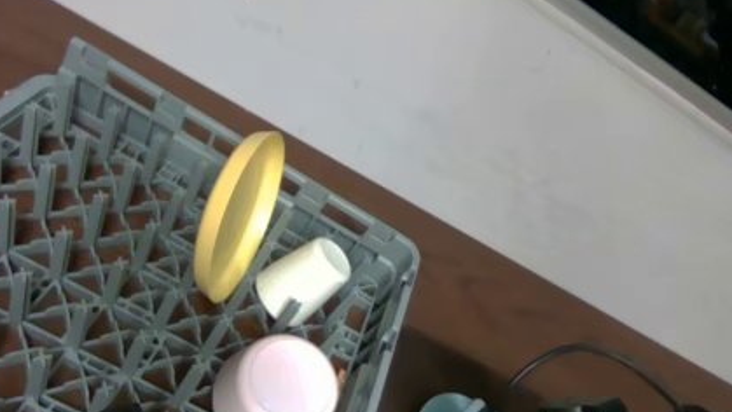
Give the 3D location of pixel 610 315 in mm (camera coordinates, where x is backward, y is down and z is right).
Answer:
(-971, 193, 434)

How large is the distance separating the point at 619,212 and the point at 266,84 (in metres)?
0.553

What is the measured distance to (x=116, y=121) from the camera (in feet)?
2.295

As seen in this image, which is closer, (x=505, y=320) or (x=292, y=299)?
(x=292, y=299)

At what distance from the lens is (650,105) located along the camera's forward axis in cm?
72.0

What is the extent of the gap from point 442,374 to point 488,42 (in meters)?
0.429

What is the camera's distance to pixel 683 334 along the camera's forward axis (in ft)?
3.154

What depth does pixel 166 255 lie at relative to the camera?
0.645m

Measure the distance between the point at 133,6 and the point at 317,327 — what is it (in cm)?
50.8

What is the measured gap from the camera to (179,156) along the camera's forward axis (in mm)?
708

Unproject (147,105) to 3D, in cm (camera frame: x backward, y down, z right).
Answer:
(-70.4, -12.0, -26.1)

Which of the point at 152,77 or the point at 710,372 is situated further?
the point at 710,372

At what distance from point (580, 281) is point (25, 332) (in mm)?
790

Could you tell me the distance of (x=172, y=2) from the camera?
787mm

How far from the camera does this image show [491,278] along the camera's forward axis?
0.892 metres

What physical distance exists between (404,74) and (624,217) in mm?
396

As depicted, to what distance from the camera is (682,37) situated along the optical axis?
2.730 ft

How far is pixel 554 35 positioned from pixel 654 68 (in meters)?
0.140

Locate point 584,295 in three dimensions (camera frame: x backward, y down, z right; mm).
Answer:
(-957, 156, 380)

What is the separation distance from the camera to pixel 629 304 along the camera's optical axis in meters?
0.945

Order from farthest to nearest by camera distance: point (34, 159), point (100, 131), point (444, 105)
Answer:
point (444, 105) → point (100, 131) → point (34, 159)

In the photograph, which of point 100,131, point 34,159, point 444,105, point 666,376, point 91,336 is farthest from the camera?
point 666,376

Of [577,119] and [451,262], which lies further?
[451,262]
